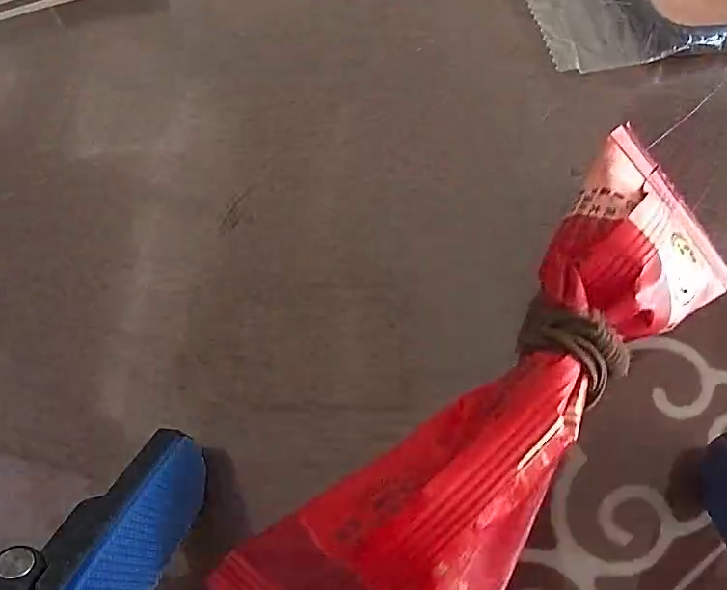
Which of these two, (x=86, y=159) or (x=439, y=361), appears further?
(x=86, y=159)

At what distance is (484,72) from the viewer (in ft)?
0.512

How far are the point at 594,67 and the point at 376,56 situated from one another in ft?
0.208

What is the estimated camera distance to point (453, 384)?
0.405 feet

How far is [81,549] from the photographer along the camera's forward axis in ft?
0.250

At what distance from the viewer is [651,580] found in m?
0.100

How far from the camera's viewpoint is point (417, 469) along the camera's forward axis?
0.091 meters

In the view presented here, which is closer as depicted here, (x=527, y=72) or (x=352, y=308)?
(x=352, y=308)

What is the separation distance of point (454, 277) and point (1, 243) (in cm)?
13.5

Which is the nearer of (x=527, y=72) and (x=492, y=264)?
(x=492, y=264)

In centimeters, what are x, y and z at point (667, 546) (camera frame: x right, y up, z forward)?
(6.0, -5.3, 10.3)

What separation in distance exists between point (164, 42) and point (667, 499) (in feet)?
0.647

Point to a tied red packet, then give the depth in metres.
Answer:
(513, 446), 0.089 metres

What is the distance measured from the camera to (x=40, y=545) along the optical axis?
12.1cm

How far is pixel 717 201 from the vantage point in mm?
131

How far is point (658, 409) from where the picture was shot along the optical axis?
4.50 inches

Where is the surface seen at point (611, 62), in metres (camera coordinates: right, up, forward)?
(0.070, 0.067, 0.151)

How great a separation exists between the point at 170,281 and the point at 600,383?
0.336ft
